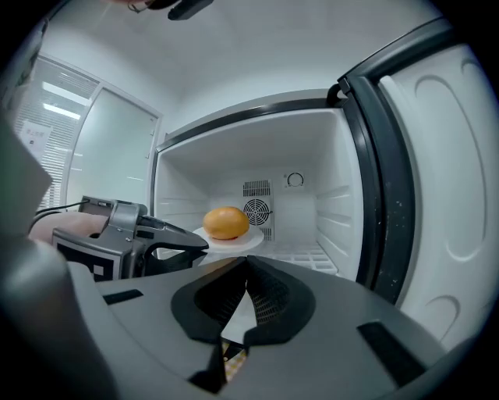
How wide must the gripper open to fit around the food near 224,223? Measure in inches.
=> ~2.3 in.
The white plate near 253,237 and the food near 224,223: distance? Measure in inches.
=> ~2.8 in.
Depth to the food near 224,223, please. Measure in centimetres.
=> ~20.1 cm.
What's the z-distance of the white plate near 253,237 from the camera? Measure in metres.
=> ~0.233 m.
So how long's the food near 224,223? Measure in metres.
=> ~0.084 m.
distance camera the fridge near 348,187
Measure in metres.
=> ~0.126 m.
